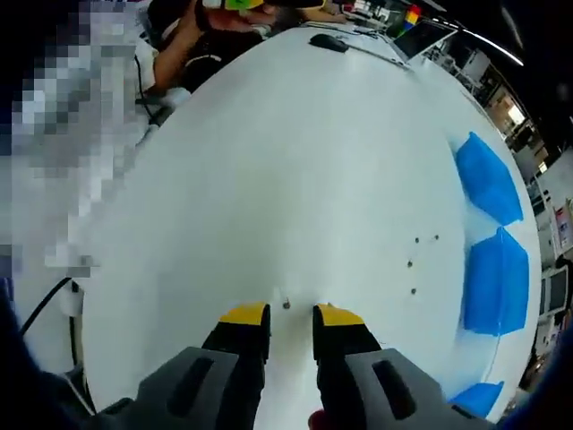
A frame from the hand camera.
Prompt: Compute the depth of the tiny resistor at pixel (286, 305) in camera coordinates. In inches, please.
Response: ~4.9 inches

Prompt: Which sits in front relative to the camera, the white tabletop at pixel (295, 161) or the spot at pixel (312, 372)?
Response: The spot at pixel (312, 372)

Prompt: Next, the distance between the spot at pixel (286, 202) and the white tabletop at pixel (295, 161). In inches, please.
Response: ~1.7 inches

